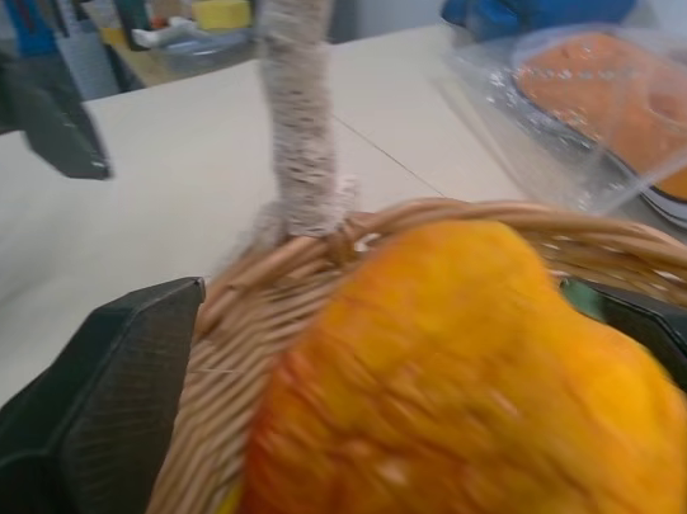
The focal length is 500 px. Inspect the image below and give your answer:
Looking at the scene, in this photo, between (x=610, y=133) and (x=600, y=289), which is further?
(x=610, y=133)

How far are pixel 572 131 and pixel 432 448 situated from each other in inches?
16.86

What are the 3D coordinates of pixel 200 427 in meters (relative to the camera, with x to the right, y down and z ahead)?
(-0.046, 0.055, 0.161)

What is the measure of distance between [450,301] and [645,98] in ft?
1.148

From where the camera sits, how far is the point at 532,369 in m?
0.068

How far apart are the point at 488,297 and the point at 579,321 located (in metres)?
0.014

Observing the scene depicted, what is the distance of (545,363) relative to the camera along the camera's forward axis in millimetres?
68

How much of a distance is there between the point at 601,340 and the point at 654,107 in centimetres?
34.0

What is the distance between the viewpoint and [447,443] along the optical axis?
0.217ft

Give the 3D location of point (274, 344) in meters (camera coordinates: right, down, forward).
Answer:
(-0.024, 0.030, 0.173)

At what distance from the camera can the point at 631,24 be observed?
0.645 meters

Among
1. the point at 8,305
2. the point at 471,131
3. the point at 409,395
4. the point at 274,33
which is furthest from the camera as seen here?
the point at 471,131

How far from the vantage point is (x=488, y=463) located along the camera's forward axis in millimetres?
64

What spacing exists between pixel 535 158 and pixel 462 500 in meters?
0.384

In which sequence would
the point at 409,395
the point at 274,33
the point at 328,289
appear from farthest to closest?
the point at 328,289
the point at 274,33
the point at 409,395

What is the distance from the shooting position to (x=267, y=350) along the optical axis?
0.172m

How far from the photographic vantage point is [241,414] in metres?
0.170

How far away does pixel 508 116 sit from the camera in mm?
463

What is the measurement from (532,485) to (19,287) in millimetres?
341

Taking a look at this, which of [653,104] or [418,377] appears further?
[653,104]

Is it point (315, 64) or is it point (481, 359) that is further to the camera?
point (315, 64)

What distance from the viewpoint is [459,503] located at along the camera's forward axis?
64mm

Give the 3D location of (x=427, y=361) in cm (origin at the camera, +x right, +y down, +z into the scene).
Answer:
(1.2, 1.5, 7.2)
